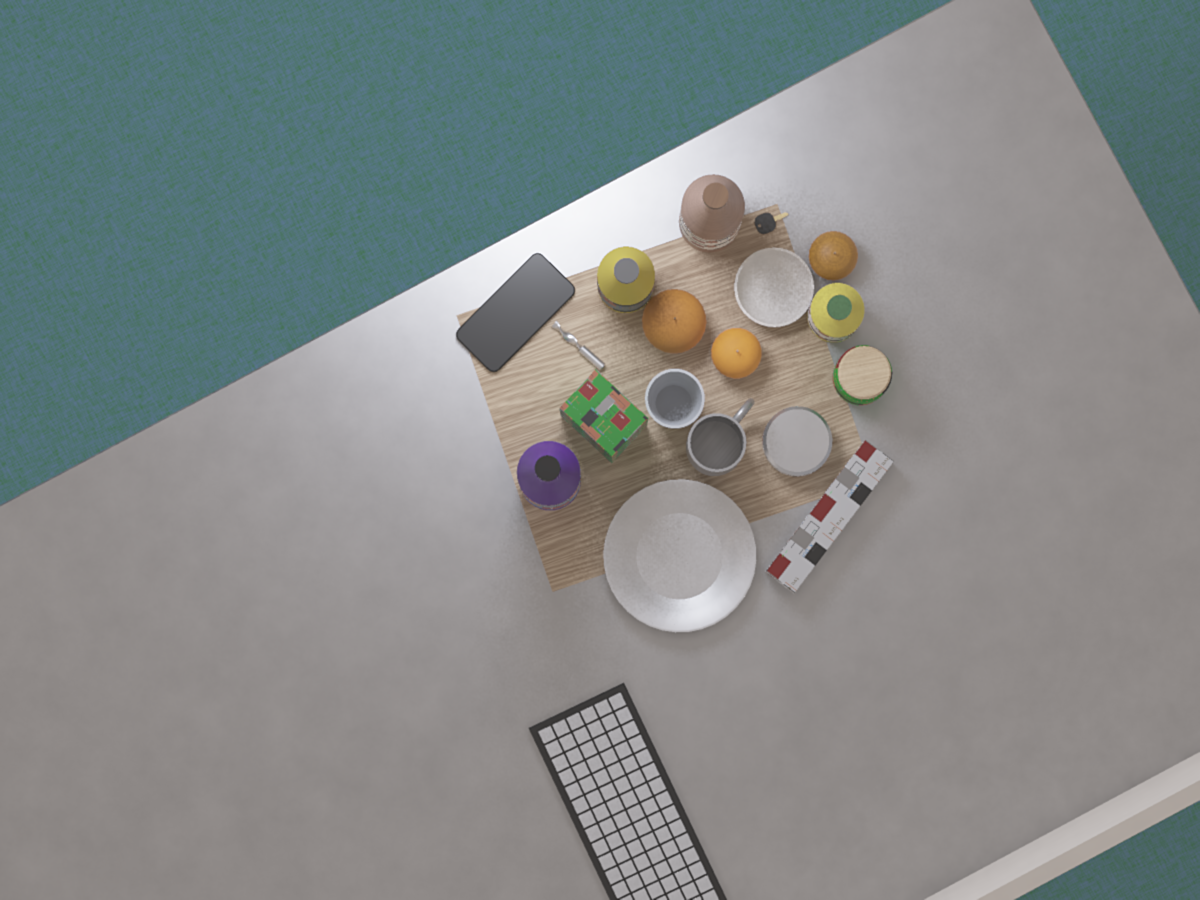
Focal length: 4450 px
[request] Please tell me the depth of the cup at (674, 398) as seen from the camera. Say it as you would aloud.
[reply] Five hundred forty-eight centimetres.
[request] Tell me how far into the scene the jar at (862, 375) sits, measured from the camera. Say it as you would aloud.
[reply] Five hundred thirty-nine centimetres.
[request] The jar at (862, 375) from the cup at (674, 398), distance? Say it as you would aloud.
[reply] Twenty-five centimetres.
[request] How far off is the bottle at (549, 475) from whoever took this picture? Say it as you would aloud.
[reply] Five hundred eighteen centimetres.
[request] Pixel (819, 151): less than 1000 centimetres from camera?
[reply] Yes.
